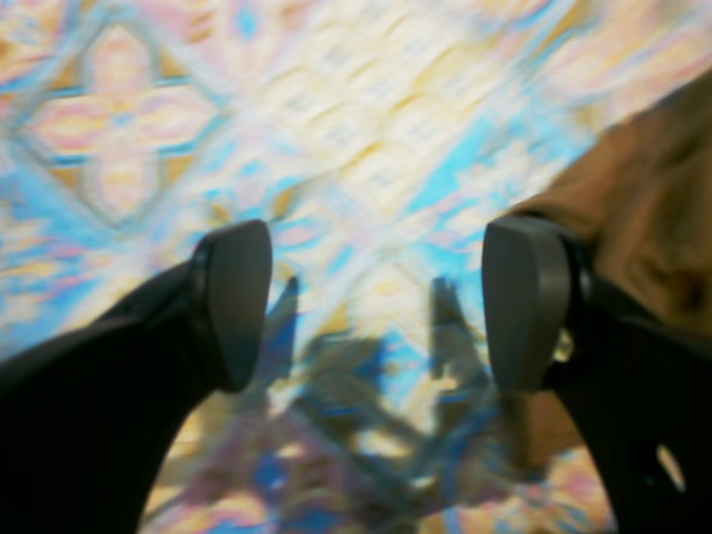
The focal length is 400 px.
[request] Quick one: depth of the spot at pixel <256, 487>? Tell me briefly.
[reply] Looks like 18.7 cm.
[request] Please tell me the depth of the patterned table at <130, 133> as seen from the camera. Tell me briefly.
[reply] Estimated at 19.9 cm.
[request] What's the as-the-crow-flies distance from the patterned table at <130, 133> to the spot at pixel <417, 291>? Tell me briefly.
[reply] Around 15.4 cm, point to point.
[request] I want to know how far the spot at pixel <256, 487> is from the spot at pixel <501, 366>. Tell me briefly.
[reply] About 14.8 cm apart.
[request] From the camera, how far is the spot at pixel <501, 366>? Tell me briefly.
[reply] Depth: 9.0 cm.
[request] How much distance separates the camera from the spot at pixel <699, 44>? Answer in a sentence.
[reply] It's roughly 18.4 cm from the lens.
